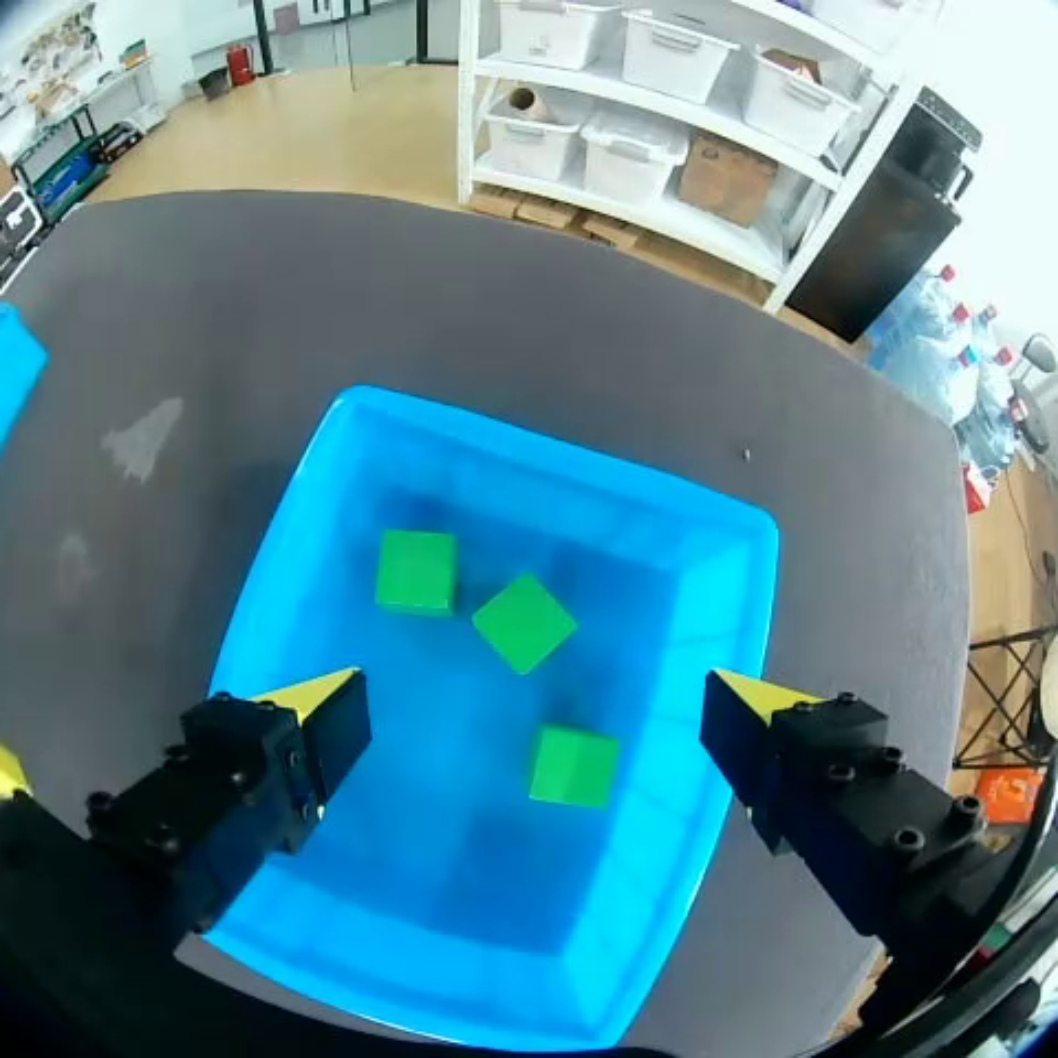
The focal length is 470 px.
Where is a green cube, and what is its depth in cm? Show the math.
Pixel: (417, 569)
Edges: (414, 613), (420, 532)
Apparent span = √((420 - 414)² + (613 - 532)²) = 81 px
Physical span ≈ 3.2 cm
Distance = focal length × physical span / apparent span = 470 × 3.2 / 81 = 18.6 cm
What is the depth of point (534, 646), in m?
0.17
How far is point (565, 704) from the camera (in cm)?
18.9
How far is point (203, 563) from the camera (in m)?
0.19
